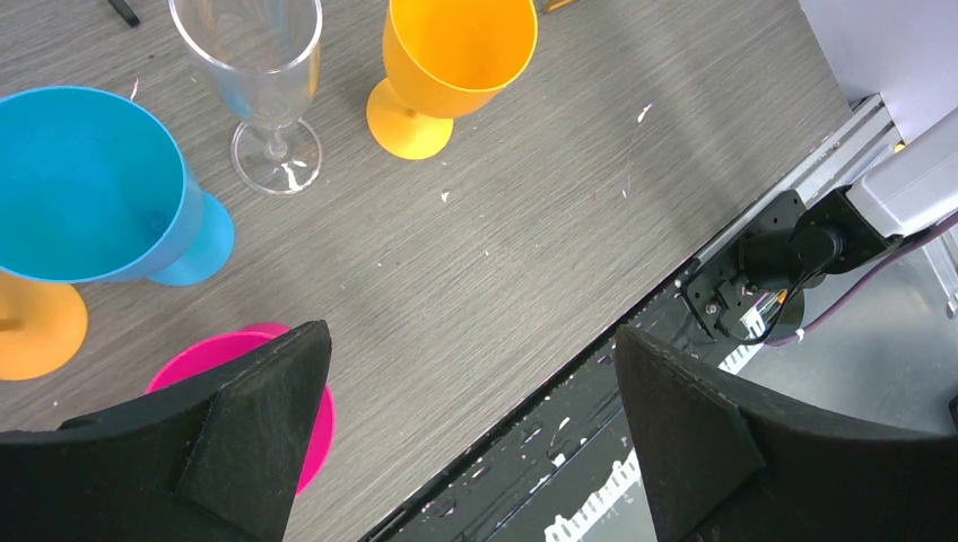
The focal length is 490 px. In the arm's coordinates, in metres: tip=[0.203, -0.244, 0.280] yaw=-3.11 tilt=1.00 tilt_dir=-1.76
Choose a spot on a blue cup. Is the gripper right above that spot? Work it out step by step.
Blue cup: pixel (111, 217)
Going straight down, the gripper lands at: (366, 323)
Error right in the picture ~ -0.158 m
Error up in the picture ~ 0.064 m
Picture right, in the arm's axes = (cos(yaw), sin(yaw)) = (cos(-3.11), sin(-3.11)) = (-1.000, -0.032)
Picture up, in the arm's axes = (-sin(yaw), cos(yaw)) = (0.032, -1.000)
Move = error right * picture right + error up * picture up = -0.158 * (-1.000, -0.032) + 0.064 * (0.032, -1.000) = (0.160, -0.059) m
Target = tip + move = (0.203, -0.244) + (0.160, -0.059) = (0.363, -0.303) m
Distance to move = sqrt(0.160**2 + (-0.059)**2) = 0.171 m
Lined up (within 0.02 m)? 0.171 >= 0.02, so no
